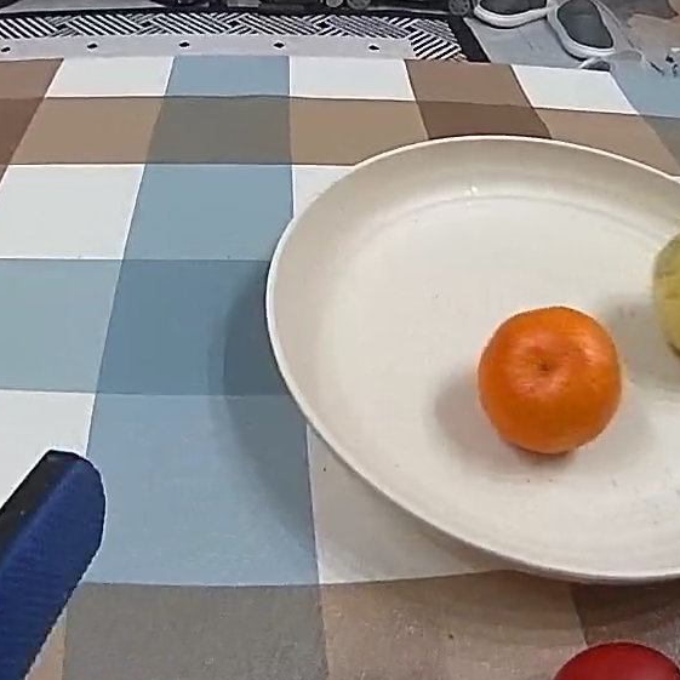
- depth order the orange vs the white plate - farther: The white plate
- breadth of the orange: 4 cm
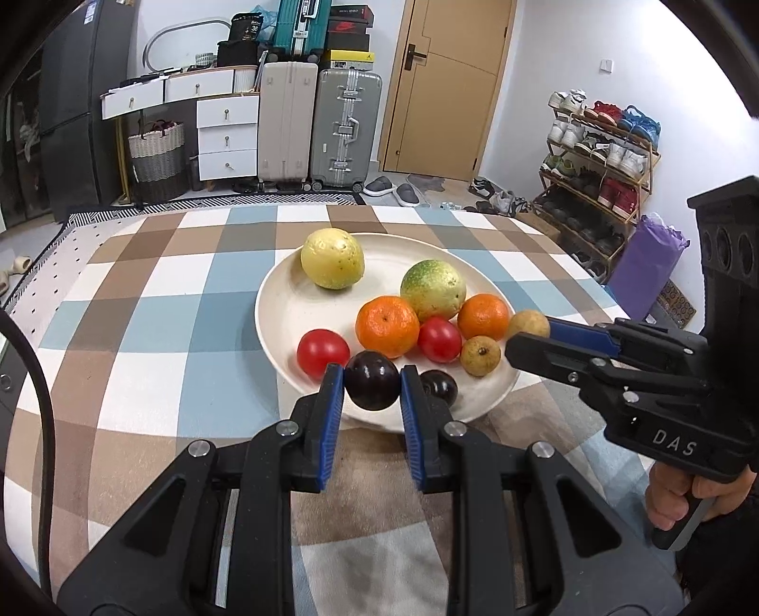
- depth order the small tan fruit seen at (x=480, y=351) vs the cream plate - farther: The cream plate
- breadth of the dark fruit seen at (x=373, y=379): 2 cm
